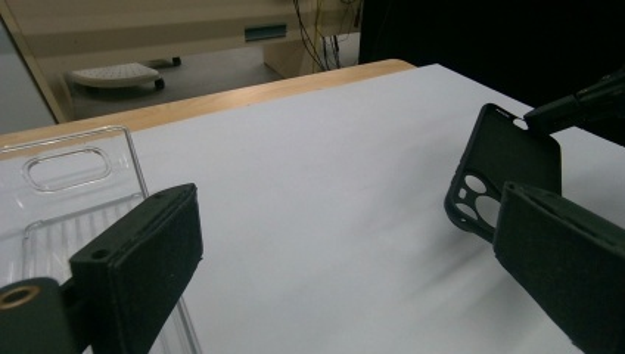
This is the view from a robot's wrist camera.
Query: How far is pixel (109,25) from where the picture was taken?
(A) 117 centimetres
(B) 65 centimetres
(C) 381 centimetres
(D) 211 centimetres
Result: A
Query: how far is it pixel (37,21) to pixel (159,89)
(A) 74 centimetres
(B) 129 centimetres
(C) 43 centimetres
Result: A
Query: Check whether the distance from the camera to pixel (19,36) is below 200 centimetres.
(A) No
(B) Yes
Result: B
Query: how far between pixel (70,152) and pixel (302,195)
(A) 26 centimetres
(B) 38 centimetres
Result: A
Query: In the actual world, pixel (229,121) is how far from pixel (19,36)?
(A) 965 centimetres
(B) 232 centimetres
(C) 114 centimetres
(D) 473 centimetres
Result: C
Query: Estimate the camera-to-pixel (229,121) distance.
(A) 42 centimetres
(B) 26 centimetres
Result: A
